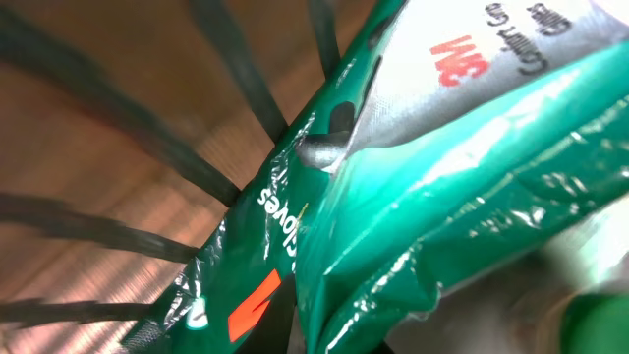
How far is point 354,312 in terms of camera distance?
0.226ft
